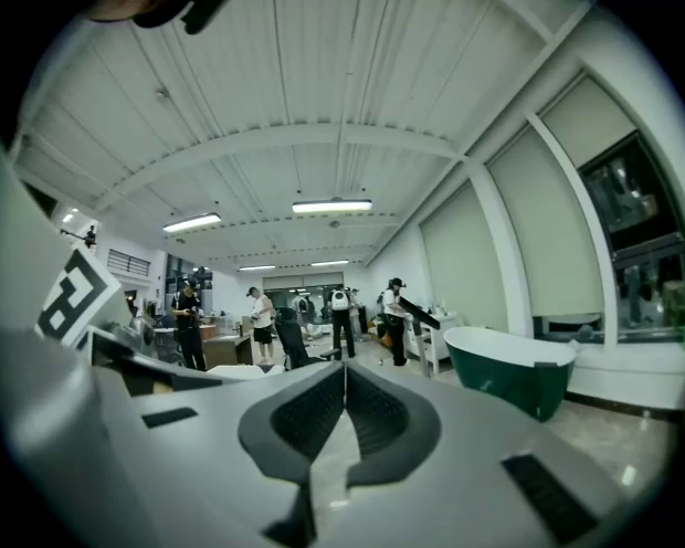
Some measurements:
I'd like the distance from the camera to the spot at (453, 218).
Estimated at 2.27 m.
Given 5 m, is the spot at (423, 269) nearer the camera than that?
yes
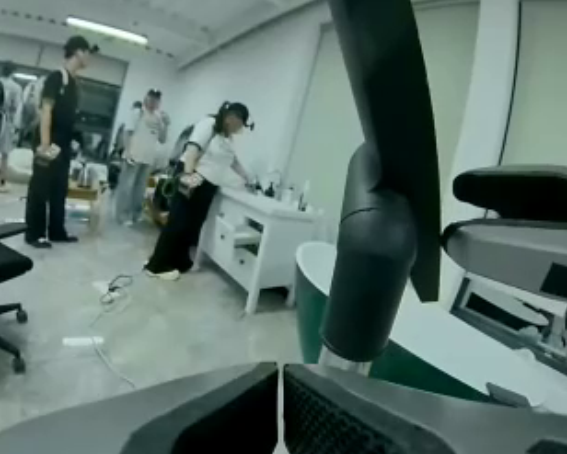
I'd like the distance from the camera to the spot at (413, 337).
Estimated at 0.99 m.
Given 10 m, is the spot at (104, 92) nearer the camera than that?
yes
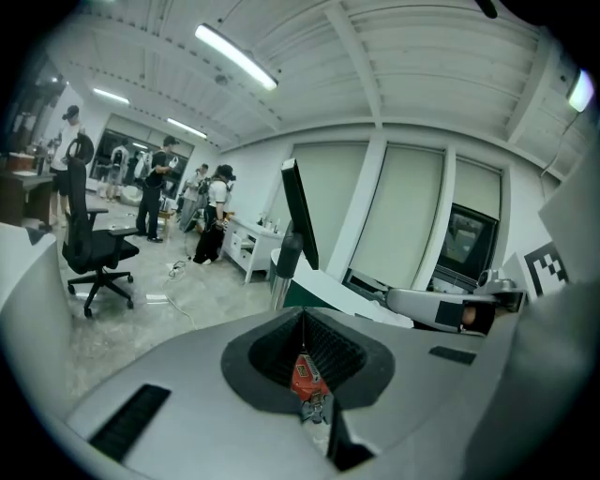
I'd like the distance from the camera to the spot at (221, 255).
Estimated at 2.34 m.
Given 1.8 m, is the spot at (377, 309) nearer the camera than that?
yes
